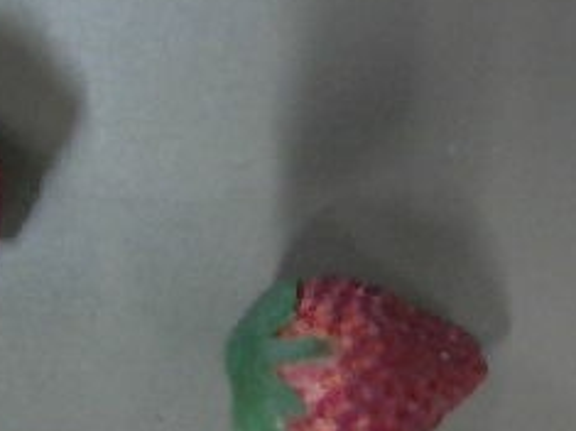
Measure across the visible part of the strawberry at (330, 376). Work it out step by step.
True span ≈ 3.2 cm
Opposite edges: (237, 328), (430, 429)
Apparent span = √((430 − 237)² + (429 − 328)²) = 218 px
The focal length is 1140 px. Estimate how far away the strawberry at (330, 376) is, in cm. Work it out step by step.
Distance from the camera = focal length × true span ÷ apparent span = 1140 × 3.2 ÷ 218 = 16.7 cm
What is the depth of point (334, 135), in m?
0.17
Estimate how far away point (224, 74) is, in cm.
16.8
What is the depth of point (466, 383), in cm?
17.3
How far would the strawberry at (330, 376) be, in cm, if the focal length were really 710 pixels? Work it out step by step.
Distance from the camera = focal length × true span ÷ apparent span = 710 × 3.2 ÷ 218 = 10.4 cm
